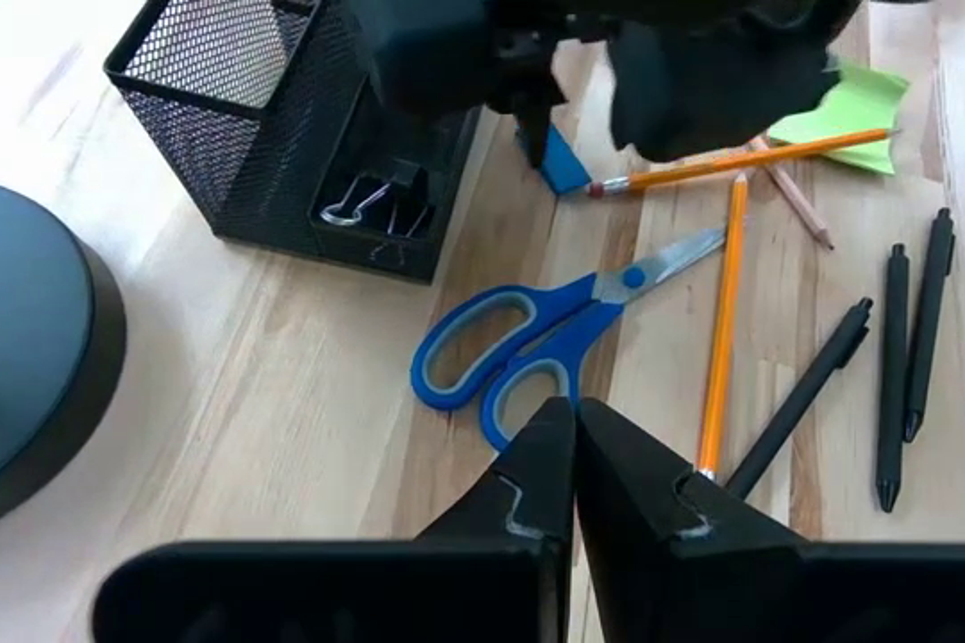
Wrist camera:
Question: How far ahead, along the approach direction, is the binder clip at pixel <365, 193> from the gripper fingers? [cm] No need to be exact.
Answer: The binder clip at pixel <365, 193> is 18cm ahead.

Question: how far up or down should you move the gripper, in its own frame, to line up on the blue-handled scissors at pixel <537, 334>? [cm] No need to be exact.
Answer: Go 4cm down.

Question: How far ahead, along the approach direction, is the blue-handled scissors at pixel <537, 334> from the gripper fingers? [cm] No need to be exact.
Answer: The blue-handled scissors at pixel <537, 334> is 15cm ahead.

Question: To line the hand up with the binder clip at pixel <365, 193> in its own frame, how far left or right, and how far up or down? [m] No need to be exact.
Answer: The gripper should go 0.09m left and 0.02m up.

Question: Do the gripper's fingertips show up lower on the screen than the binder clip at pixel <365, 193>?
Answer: Yes.

